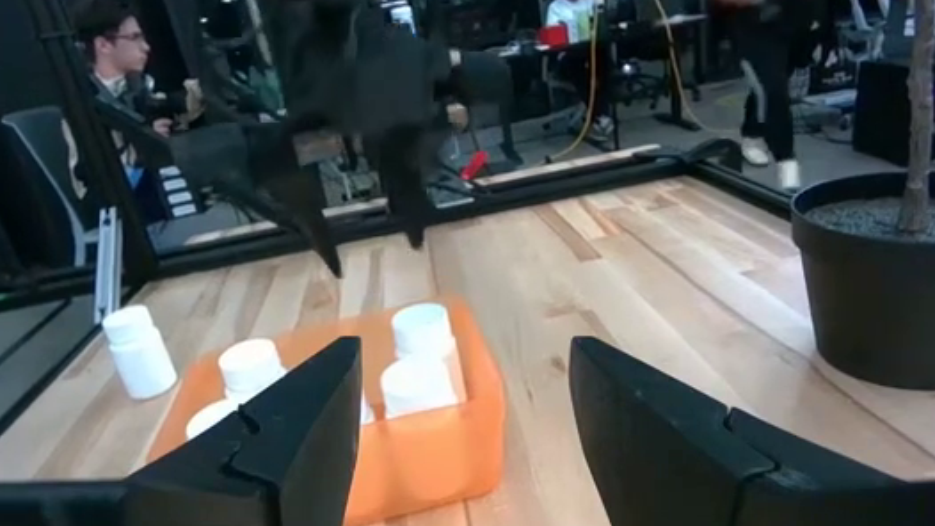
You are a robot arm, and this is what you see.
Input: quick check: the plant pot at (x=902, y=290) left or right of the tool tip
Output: right
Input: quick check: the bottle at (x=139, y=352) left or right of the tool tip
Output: left
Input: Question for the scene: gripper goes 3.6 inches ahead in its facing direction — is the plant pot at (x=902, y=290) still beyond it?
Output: Yes
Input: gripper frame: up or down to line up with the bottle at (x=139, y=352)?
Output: down
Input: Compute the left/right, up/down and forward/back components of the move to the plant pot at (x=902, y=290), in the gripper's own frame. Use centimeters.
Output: right: 23.5, down: 5.7, forward: 17.7
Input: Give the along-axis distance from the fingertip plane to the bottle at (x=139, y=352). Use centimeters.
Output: 31.7
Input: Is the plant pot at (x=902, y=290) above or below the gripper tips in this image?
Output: Above
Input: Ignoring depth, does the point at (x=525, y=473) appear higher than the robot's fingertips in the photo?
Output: No
